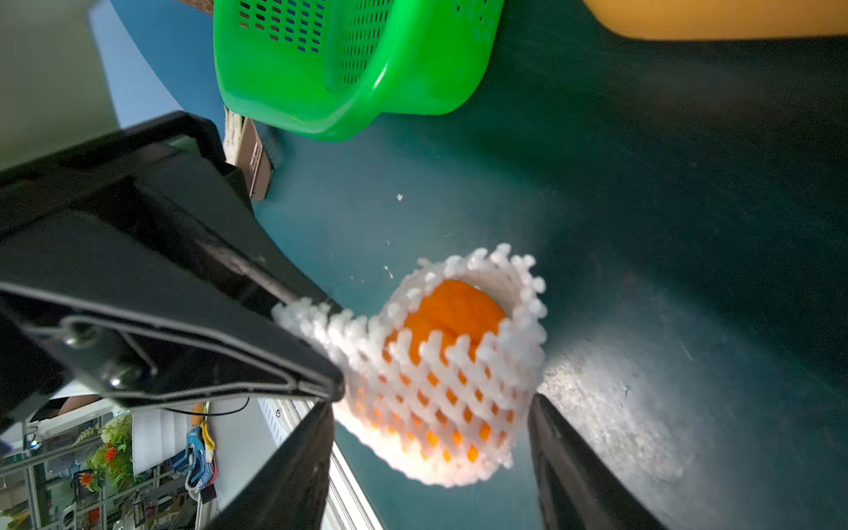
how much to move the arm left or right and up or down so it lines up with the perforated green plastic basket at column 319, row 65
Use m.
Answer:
Left by 0.111 meters; up by 0.109 meters
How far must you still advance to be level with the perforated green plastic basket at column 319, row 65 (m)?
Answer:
About 0.288 meters
